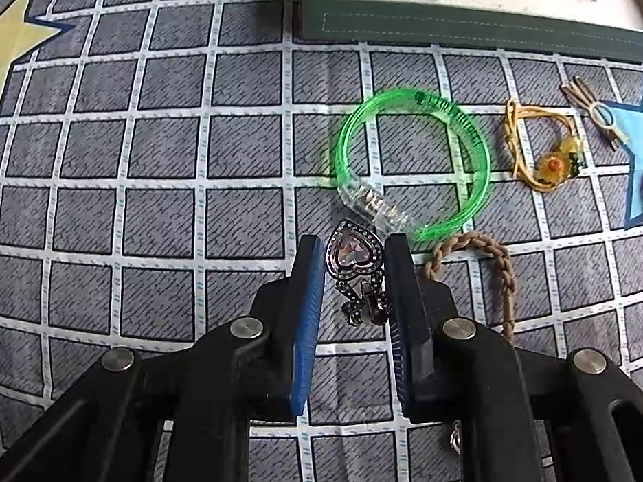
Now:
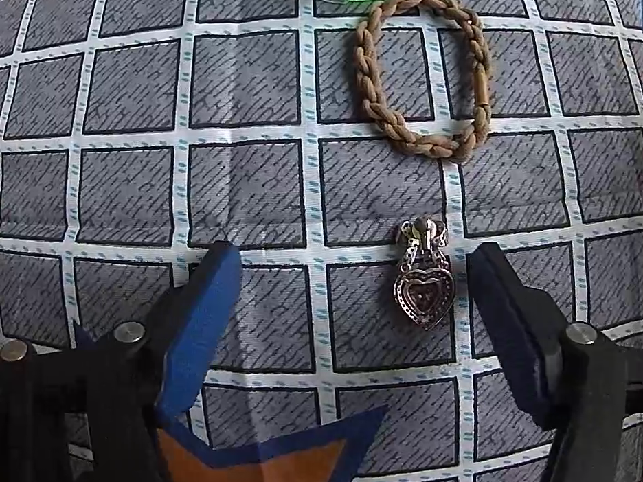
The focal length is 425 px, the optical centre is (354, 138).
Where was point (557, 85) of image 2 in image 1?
[558, 290]
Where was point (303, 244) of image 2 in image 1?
[391, 418]
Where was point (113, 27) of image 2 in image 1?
[217, 250]
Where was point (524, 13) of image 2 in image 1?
[539, 237]
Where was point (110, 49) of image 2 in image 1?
[220, 270]
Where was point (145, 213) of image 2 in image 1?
hidden
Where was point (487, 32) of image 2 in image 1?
[512, 258]
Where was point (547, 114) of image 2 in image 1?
[550, 313]
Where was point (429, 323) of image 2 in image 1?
hidden
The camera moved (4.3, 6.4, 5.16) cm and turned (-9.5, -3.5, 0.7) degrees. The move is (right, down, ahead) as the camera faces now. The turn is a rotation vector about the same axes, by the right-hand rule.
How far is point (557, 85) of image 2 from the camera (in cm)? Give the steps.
Match in image 1: (558, 290)
Lens distortion: too large to triangulate
Depth by eye ≈ 14.2 cm
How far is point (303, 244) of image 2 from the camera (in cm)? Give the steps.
Match in image 1: (391, 418)
Lens distortion: too large to triangulate
Depth by eye ≈ 12.3 cm
